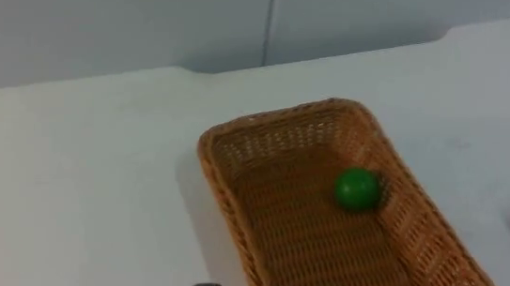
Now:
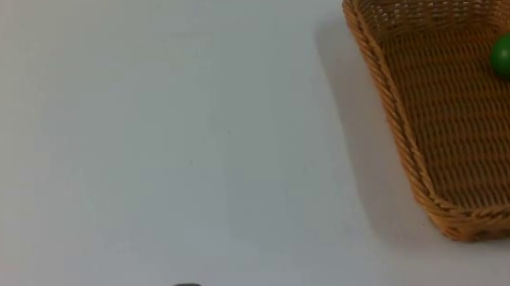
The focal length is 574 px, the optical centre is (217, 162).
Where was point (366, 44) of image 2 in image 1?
[222, 195]
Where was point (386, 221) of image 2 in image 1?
out of view
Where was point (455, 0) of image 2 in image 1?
[300, 133]
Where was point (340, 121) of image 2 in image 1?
[205, 268]
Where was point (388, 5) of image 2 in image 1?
[240, 143]
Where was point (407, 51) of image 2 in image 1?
[261, 185]
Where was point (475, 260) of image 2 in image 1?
out of view
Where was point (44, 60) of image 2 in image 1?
out of view
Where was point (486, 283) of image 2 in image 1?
out of view
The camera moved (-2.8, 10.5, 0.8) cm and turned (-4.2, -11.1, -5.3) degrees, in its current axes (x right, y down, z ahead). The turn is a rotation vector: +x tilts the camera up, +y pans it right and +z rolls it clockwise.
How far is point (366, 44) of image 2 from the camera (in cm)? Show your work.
In image 1: (222, 195)
Lens distortion: small
Corrected for the turn = (222, 195) rotated by (4.2, 11.1, 5.3) degrees = (333, 159)
Shift in y = 159 - 44 = 115 px
Pixels from centre = 159 - 162 = -3 px
Depth = (focal length * move down - pixels from centre * move ahead) / shift = (574 * 10.5 - (-3) * 0.8) / 115 = (6027 - (-2.4)) / 115 = 6029.4 / 115 = 52.4 cm
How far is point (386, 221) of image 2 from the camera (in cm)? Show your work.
In image 1: out of view, so can't triangulate
Depth: about 47.2 cm
